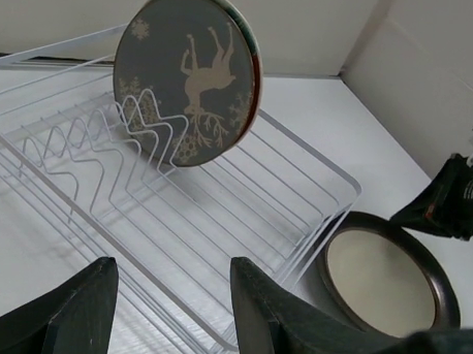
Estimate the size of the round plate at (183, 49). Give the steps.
Physical size ≈ 20.8 cm
Edges: (142, 8), (230, 147)
Size in pixels = √((230 - 142)² + (147 - 8)²) = 165 px
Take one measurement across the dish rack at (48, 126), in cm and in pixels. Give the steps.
Physical size ≈ 50.1 cm
Edges: (26, 51), (290, 286)
Size in pixels = √((290 - 26)² + (286 - 51)²) = 353 px
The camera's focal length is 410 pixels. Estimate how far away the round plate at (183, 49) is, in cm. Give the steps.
Depth = focal length × physical size / size in pixels = 410 × 20.8 / 165 = 51.7 cm
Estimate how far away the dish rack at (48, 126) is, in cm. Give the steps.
Depth = focal length × physical size / size in pixels = 410 × 50.1 / 353 = 58.2 cm
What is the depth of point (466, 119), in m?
0.774
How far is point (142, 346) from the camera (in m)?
0.416
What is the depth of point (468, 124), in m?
0.773
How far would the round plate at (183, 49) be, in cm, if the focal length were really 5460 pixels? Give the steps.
Depth = focal length × physical size / size in pixels = 5460 × 20.8 / 165 = 688.3 cm
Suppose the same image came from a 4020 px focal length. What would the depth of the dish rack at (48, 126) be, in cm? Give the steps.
Depth = focal length × physical size / size in pixels = 4020 × 50.1 / 353 = 570.5 cm
